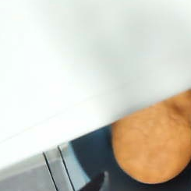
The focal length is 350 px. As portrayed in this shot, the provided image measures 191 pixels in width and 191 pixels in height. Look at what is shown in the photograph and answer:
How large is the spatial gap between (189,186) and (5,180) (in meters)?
0.35

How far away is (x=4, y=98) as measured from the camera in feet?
0.58

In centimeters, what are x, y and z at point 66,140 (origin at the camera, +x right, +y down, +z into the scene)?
(-1.2, 2.0, 15.7)

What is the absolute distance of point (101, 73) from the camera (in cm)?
13.9

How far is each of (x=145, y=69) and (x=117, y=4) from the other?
26 millimetres

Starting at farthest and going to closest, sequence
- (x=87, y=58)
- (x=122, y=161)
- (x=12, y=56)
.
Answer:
(x=122, y=161) > (x=12, y=56) > (x=87, y=58)

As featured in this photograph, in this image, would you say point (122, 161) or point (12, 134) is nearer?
point (12, 134)

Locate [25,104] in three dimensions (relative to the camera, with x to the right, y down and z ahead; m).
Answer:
(-0.031, 0.004, 0.168)

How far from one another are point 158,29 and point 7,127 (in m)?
0.09

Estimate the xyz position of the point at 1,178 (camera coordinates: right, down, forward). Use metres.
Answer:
(-0.130, 0.118, 0.519)

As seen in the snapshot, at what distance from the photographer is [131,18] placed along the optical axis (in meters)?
0.13

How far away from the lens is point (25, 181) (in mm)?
492

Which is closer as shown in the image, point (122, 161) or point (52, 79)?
point (52, 79)

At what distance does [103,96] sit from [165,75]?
2.9cm

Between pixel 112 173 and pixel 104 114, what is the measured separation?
115 millimetres

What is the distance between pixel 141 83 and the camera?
0.421 ft

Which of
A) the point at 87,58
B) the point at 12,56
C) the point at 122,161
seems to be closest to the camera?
the point at 87,58

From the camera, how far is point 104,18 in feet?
0.44

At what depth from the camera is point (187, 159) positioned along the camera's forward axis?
206mm

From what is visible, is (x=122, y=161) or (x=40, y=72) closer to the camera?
(x=40, y=72)

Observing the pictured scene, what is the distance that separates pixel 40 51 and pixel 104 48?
1.31 inches

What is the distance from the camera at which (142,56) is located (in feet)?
0.41

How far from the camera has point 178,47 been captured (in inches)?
4.59
